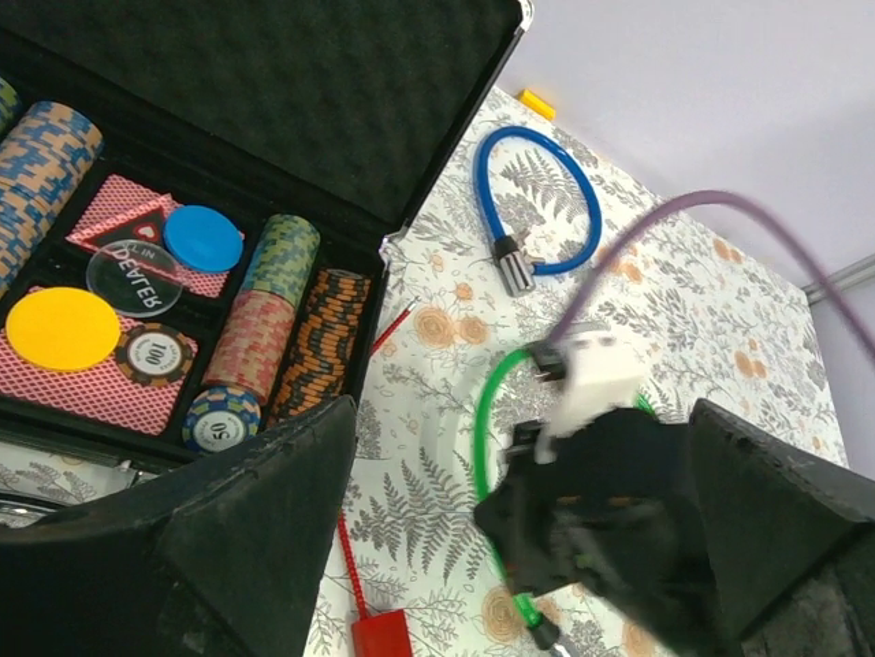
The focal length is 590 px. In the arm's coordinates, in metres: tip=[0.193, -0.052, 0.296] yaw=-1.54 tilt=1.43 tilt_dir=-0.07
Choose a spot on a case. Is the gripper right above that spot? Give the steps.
Case: pixel (287, 106)
Where the gripper would land: (243, 554)
Gap right in the image ≈ -0.053 m (measured in the arm's xy plane; from this camera angle, the point appears right of the landing spot)
Gap up in the image ≈ 0.287 m
Image right, in the arm's axes = (cos(yaw), sin(yaw)) = (cos(-1.54), sin(-1.54)) = (0.031, -1.000)
Image up, in the arm's axes = (-sin(yaw), cos(yaw)) = (1.000, 0.031)
Move = gap right · image right + gap up · image up = -0.053 · (0.031, -1.000) + 0.287 · (1.000, 0.031) = (0.285, 0.062) m
Target = tip + move = (0.193, -0.052) + (0.285, 0.062) = (0.478, 0.010) m
Distance to move = √(0.285² + 0.062²) = 0.292 m
Lined up (within 0.02 m)? 0.292 ≥ 0.02, so no
